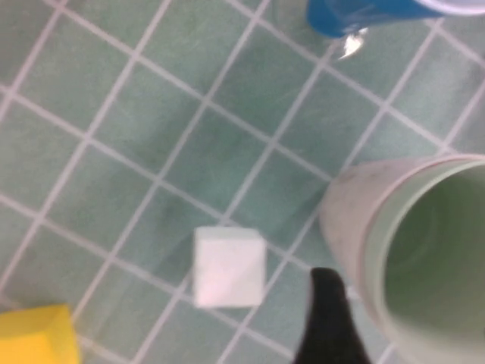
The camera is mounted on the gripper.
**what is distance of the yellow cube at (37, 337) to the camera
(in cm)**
21

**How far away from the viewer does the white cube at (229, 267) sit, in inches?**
9

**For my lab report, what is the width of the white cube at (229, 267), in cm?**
4

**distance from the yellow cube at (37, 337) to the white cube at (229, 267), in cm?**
9

